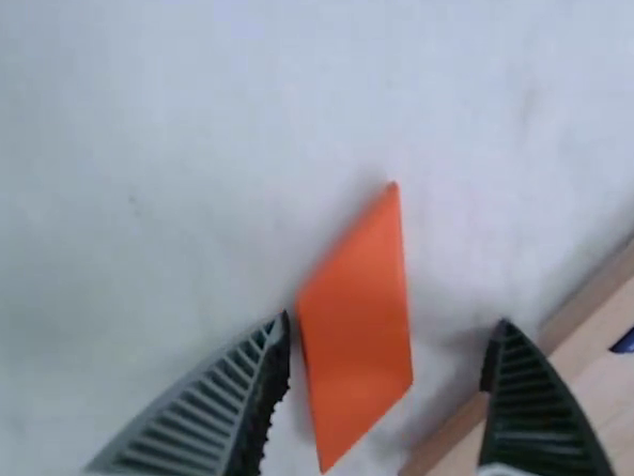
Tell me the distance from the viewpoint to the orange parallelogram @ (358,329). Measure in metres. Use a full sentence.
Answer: Looking through the camera, the orange parallelogram @ (358,329) is about 0.111 metres away.
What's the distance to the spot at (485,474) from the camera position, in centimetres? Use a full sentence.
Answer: From the viewpoint of this photo, the spot at (485,474) is 7.8 centimetres away.
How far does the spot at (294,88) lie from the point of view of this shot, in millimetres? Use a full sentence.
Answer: The spot at (294,88) lies at roughly 101 millimetres from the camera.
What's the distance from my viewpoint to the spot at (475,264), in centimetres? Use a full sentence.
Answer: In this image, the depth of the spot at (475,264) is roughly 11.2 centimetres.
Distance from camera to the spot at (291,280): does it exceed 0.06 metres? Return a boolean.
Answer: True
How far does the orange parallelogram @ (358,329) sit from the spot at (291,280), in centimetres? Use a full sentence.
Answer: The Euclidean distance from the spot at (291,280) to the orange parallelogram @ (358,329) measures 1.9 centimetres.
